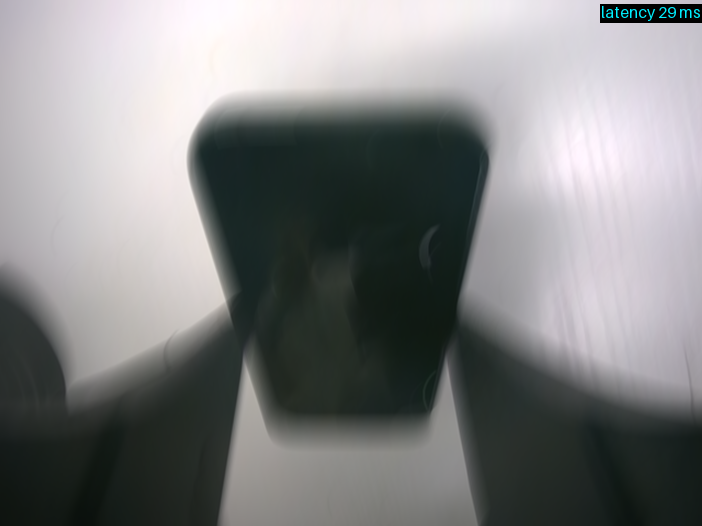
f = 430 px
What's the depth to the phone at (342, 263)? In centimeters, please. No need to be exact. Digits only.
12
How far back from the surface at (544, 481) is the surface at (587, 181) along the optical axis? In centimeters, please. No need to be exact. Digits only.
7
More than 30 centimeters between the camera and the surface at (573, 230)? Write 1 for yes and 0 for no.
0
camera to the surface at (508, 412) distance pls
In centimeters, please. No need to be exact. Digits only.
9
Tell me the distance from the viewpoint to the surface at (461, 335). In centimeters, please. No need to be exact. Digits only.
13
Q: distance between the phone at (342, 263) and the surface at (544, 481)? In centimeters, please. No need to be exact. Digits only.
7
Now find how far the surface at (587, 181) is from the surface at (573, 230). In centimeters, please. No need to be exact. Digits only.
2
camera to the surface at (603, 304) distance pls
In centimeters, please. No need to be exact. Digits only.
15
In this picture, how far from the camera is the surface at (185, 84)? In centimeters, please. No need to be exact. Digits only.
19
